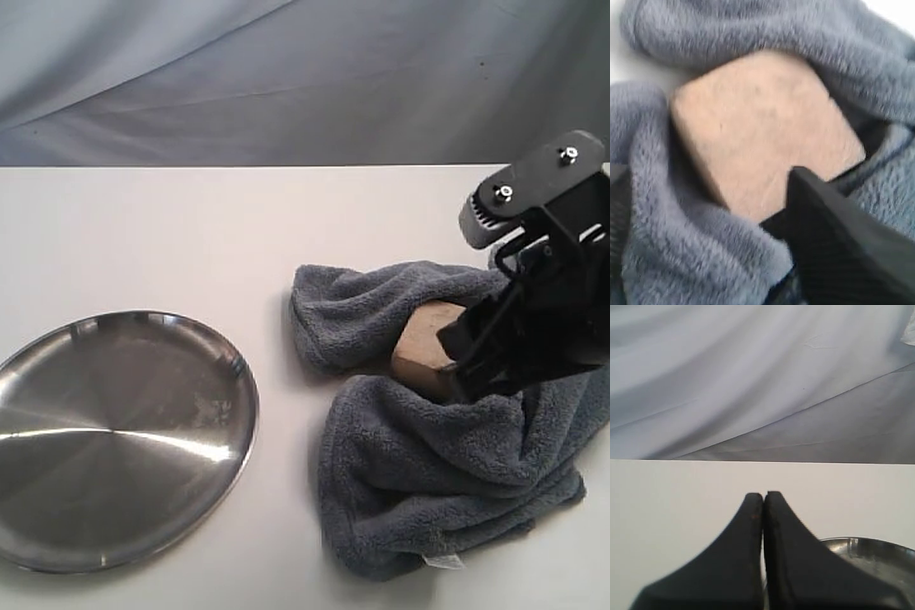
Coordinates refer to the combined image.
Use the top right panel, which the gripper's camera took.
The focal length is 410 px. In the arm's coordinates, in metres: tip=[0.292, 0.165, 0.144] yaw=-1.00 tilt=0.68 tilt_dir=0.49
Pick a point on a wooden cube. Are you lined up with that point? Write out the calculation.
Wooden cube: pixel (763, 130)
Going straight down, the gripper lands at: (692, 223)
Offset right in the image ≈ 0.036 m
Offset up in the image ≈ 0.047 m
Image right, in the arm's axes = (cos(yaw), sin(yaw)) = (cos(-1.00), sin(-1.00)) = (0.540, -0.841)
Image up, in the arm's axes = (-sin(yaw), cos(yaw)) = (0.841, 0.540)
Move = offset right * image right + offset up * image up = 0.036 * (0.540, -0.841) + 0.047 * (0.841, 0.540) = (0.059, -0.005) m
New position = tip + move = (0.292, 0.165) + (0.059, -0.005) = (0.351, 0.160) m
Length of the move = sqrt(0.059^2 + (-0.005)^2) = 0.059 m
Lined up (within 0.02 m)? 0.059 >= 0.02, so no
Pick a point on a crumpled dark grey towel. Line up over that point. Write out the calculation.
Crumpled dark grey towel: pixel (788, 2)
Going straight down, the gripper lands at: (692, 223)
Offset right in the image ≈ 0.054 m
Offset up in the image ≈ 0.125 m
Image right, in the arm's axes = (cos(yaw), sin(yaw)) = (cos(-1.00), sin(-1.00)) = (0.540, -0.841)
Image up, in the arm's axes = (-sin(yaw), cos(yaw)) = (0.841, 0.540)
Move = offset right * image right + offset up * image up = 0.054 * (0.540, -0.841) + 0.125 * (0.841, 0.540) = (0.134, 0.022) m
New position = tip + move = (0.292, 0.165) + (0.134, 0.022) = (0.426, 0.187) m
Length of the move = sqrt(0.134^2 + 0.022^2) = 0.136 m
Already lined up (within 0.02 m)? 0.136 >= 0.02, so no
